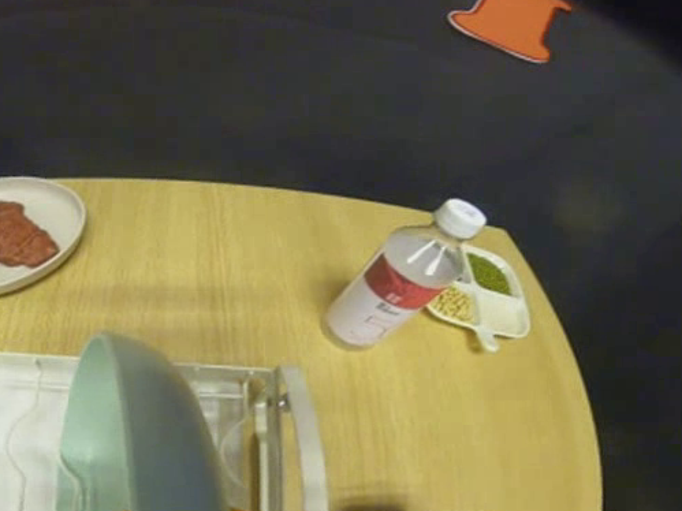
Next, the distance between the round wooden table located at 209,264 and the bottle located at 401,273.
They're about 0.188 meters apart.
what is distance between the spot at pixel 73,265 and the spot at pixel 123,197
Somewhere around 0.118 meters.
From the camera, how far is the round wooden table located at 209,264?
It's about 0.406 meters away.
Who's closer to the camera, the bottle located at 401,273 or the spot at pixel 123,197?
The bottle located at 401,273, I think.
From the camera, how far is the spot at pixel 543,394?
0.460 meters or so.
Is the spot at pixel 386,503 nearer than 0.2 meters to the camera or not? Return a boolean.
false
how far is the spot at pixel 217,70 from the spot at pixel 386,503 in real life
0.509 meters
